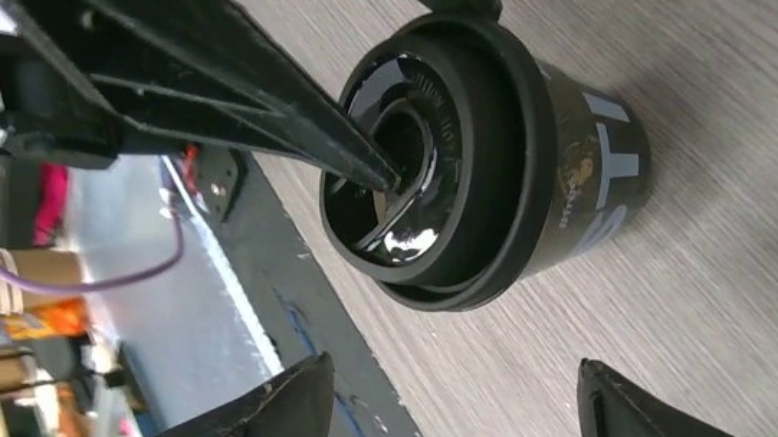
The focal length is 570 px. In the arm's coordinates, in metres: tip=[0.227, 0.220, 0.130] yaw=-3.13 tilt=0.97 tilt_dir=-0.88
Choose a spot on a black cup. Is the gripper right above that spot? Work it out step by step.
Black cup: pixel (522, 163)
Going straight down, the gripper lands at: (647, 309)
Error right in the picture: about 0.008 m (measured in the arm's xy plane; from this camera angle, the point appears left of the landing spot)
Error up in the picture: about 0.054 m
Picture right, in the arm's axes = (cos(yaw), sin(yaw)) = (cos(-3.13), sin(-3.13)) = (-1.000, -0.012)
Picture up, in the arm's axes = (-sin(yaw), cos(yaw)) = (0.012, -1.000)
Move = error right * picture right + error up * picture up = 0.008 * (-1.000, -0.012) + 0.054 * (0.012, -1.000) = (-0.007, -0.054) m
Goal = tip + move = (0.227, 0.220) + (-0.007, -0.054) = (0.220, 0.166) m
Distance to move = sqrt((-0.007)^2 + (-0.054)^2) = 0.054 m
Lined up (within 0.02 m)? 0.054 >= 0.02, so no
